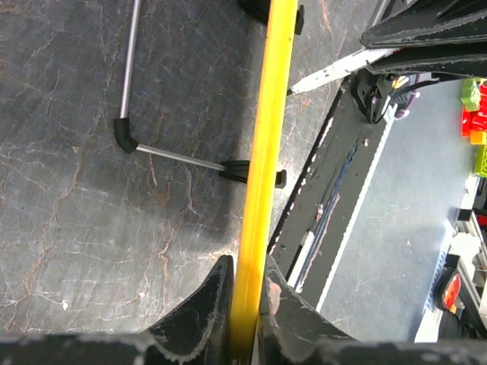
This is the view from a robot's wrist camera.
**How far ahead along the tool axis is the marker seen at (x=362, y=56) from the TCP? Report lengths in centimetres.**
12.9 cm

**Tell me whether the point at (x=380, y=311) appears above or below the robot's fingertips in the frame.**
below

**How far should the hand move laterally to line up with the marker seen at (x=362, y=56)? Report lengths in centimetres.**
6.7 cm to the right

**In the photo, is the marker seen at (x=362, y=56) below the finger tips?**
no

